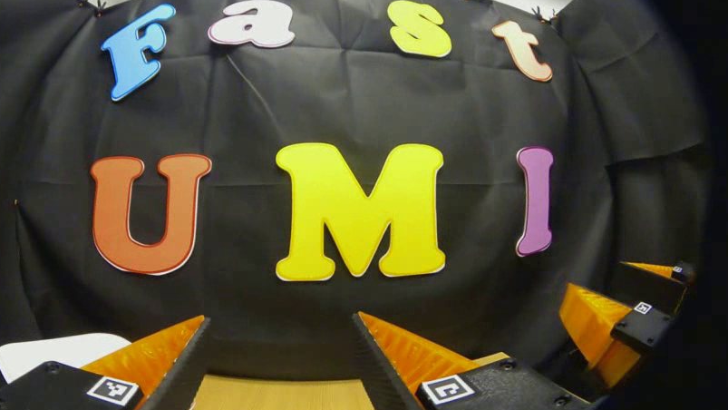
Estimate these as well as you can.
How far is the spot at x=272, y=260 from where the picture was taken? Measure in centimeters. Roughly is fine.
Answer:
53 cm.
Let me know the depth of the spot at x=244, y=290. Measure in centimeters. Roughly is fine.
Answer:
51 cm.
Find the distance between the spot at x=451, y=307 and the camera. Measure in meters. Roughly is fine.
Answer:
0.59 m.
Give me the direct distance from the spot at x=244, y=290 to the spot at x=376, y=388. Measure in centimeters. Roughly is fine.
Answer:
49 cm.
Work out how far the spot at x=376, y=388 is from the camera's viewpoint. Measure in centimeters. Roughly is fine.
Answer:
10 cm.
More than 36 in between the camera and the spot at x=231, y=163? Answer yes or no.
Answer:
No.
